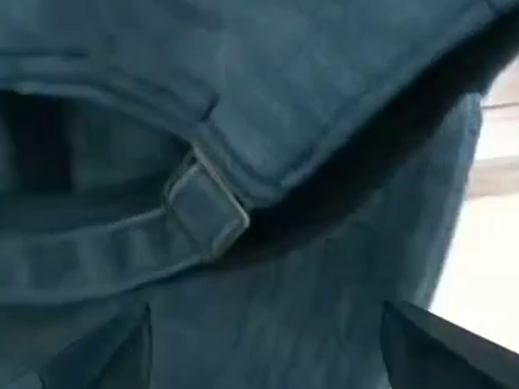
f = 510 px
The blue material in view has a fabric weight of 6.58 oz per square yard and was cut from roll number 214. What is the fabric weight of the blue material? The blue material has a fabric weight of 6.58 oz per square yard.
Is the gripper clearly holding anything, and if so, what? Nothing clearly gripped; fingers apart
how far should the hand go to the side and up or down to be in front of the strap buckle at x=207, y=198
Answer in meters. left: 0.02 and up: 0.02
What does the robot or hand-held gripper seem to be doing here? Probably reaching to handle a blue fabric item
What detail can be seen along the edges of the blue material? Seam lines run along its edges, with slightly worn-looking ridges.
